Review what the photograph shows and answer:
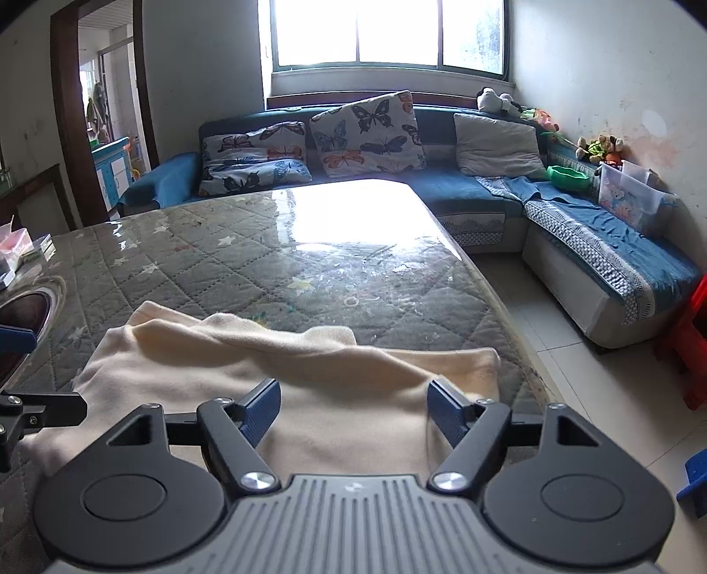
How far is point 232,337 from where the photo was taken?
0.202 m

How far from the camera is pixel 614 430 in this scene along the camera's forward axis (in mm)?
792

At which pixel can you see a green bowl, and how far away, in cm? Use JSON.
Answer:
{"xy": [567, 176], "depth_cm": 145.0}

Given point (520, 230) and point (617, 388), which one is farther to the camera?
point (520, 230)

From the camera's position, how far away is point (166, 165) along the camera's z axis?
141.3 centimetres

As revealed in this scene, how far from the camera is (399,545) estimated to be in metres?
0.042

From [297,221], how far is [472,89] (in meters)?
2.733

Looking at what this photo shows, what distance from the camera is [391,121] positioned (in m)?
1.645

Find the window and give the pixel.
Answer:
(384, 31)

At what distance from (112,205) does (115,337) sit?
10.738 ft

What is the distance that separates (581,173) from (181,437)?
2.163 meters

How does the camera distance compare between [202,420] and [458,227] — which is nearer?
[202,420]

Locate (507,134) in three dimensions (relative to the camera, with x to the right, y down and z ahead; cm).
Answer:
(96.6, -108.4, 169.6)

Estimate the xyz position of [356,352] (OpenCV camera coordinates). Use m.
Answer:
(0.001, 0.025, 0.185)

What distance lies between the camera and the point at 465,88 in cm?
220.4

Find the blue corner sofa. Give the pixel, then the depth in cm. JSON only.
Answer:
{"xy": [464, 186], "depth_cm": 152.0}

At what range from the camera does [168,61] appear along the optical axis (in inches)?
54.11

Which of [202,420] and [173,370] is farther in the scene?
[173,370]

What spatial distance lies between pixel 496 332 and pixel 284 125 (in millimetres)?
1816

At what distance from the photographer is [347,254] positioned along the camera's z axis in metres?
0.330
